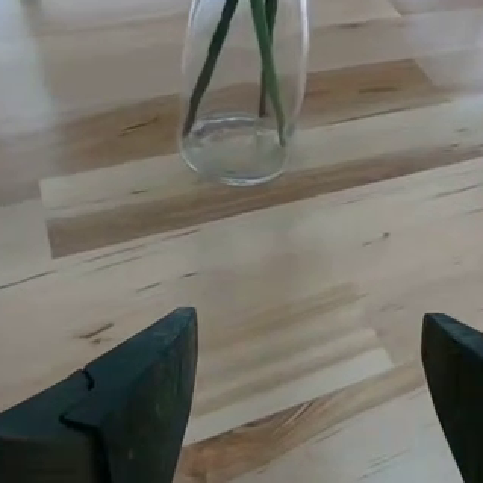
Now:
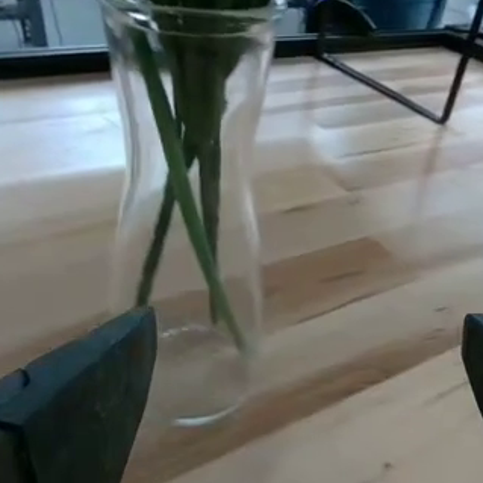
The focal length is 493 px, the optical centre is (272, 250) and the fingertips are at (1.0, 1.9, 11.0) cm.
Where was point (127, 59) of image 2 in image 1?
out of view
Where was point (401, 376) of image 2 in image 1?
[414, 175]
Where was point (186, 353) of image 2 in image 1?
[237, 128]
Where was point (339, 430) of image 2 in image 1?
[354, 205]
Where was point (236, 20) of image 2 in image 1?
out of view
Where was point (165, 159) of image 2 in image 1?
out of view
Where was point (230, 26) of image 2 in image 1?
out of view
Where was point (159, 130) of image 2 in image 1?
out of view
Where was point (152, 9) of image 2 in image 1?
out of view
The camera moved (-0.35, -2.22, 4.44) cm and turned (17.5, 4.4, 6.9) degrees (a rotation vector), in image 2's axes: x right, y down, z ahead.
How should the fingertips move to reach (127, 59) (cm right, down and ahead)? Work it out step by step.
Same point in image 1: out of view, so can't triangulate
Estimated depth ≈ 11.9 cm
Right of the camera = (x − centre x) × depth ÷ focal length = (127 − 272) × 11.9 ÷ 493 = -3.5 cm
Down from the camera = (y − centre y) × depth ÷ focal length = (59 − 250) × 11.9 ÷ 493 = -4.6 cm
From the fingertips = (right, down, depth) − fingertips = (-3.5, -4.6, 11.9) − (1.0, 1.9, 11.0) = (-4.5, -6.5, 0.9) cm
Is that point where the fingertips would close? no
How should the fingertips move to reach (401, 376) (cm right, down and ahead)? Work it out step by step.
Same point in image 1: (414, 175)
Lens distortion: small
Corrected for the turn = (414, 175) rotated by (-17.5, -4.4, -6.9) degrees = (372, 312)
Shift in y = 312 − 376 = -64 px
Pixels from centre = 312 − 250 = 62 px
Depth = (focal length × move down − pixels from centre × move ahead) ÷ shift = (493 × (-2.22) − 62 × 4.44) ÷ (-64) = (-1094.46 − 275.28) ÷ (-64) = -1369.74 ÷ (-64) = 21.4 cm
Right of the camera = (x − centre x) × depth ÷ focal length = (401 − 272) × 21.4 ÷ 493 = 5.6 cm
Down from the camera = (y − centre y) × depth ÷ focal length = (376 − 250) × 21.4 ÷ 493 = 5.5 cm
From the fingertips = (right, down, depth) − fingertips = (5.6, 5.5, 21.4) − (1.0, 1.9, 11.0) = (4.6, 3.6, 10.4) cm
Is that point where the fingertips would close? no
